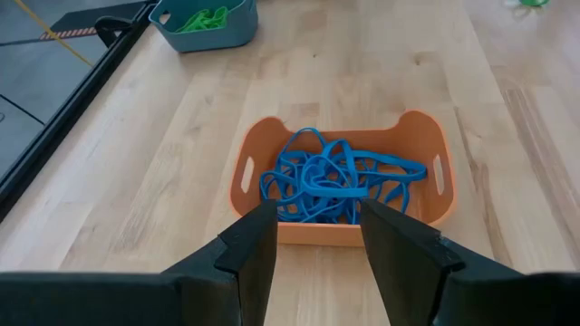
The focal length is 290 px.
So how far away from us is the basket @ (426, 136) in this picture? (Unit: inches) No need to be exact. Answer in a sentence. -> Its depth is about 9 inches.
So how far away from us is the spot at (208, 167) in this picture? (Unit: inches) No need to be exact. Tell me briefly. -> 12 inches from the camera.
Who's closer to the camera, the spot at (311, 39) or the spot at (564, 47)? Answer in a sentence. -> The spot at (564, 47) is closest.
